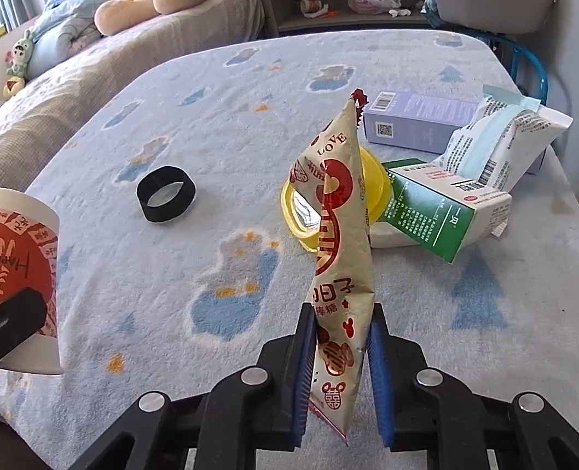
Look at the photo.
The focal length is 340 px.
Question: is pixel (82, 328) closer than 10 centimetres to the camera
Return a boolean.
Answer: False

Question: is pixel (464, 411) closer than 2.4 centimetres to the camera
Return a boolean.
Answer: False

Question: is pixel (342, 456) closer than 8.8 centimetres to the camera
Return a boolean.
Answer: False

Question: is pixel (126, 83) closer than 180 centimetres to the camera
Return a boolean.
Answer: True

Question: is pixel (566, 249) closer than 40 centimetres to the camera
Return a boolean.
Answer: True

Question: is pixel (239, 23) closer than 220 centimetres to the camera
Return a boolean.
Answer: True

